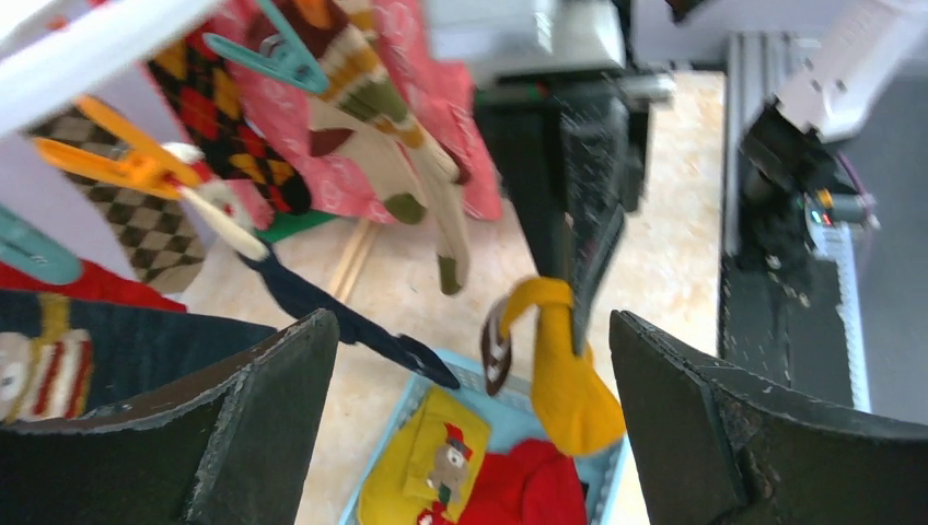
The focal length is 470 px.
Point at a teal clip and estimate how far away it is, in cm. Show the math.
Position in the image: (33, 254)
Endpoints: (21, 270), (44, 234)
Span in the image = √((44 - 21)² + (270 - 234)²) = 43 px
Physical span ≈ 1.6 cm
Distance from the camera = focal length × physical span / span in the image = 470 × 1.6 / 43 = 17.5 cm
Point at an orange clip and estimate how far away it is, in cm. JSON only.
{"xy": [143, 172], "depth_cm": 19.3}
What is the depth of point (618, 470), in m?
0.423
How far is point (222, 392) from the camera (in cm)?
8.4
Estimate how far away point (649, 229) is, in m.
0.591
